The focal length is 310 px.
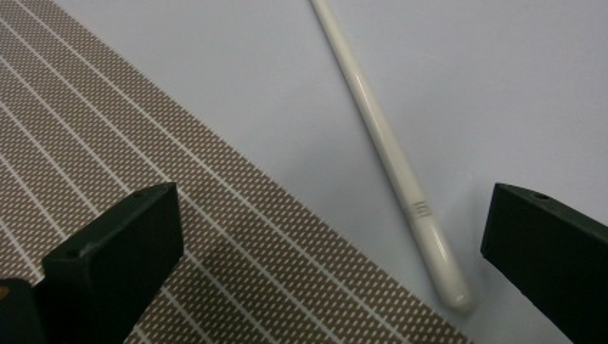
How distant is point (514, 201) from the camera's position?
7.6 centimetres

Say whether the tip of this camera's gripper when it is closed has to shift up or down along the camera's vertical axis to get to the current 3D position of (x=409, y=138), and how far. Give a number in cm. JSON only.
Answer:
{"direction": "up", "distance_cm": 2.1}

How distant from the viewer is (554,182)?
0.11 meters

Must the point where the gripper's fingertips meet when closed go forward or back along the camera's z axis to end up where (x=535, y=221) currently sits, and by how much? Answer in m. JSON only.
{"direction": "back", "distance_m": 0.043}

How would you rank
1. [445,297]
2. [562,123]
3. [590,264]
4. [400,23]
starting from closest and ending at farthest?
[590,264], [445,297], [562,123], [400,23]

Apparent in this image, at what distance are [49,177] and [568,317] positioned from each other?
0.552 ft

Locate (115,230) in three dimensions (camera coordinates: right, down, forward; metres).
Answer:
(-0.038, 0.012, 0.062)

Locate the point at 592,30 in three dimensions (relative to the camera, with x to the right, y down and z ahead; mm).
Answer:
(126, -62, 136)

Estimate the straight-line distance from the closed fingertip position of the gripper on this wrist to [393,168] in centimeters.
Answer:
2.5

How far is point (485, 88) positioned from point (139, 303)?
5.56 inches

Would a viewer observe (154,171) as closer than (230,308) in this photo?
No

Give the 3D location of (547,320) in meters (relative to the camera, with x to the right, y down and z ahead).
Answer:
(0.072, 0.044, 0.091)

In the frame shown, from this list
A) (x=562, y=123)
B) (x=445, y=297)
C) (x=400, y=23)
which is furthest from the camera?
(x=400, y=23)

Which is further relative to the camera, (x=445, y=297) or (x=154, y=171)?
(x=154, y=171)

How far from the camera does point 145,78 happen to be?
14.1cm

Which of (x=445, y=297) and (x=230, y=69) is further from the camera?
(x=230, y=69)

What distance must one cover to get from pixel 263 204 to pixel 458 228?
0.07 metres

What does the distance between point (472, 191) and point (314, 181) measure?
0.06 m

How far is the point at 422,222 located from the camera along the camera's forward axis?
0.10 meters

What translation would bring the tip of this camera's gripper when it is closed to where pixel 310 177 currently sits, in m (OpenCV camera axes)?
(-0.007, -0.006, 0.003)

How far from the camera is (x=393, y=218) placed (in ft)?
0.35

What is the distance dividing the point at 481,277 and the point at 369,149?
56mm

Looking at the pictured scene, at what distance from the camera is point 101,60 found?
0.15 meters

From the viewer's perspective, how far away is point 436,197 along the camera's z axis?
0.11 meters

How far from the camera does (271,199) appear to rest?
0.11 meters

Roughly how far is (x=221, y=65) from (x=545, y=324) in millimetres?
153

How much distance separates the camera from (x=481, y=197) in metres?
0.11
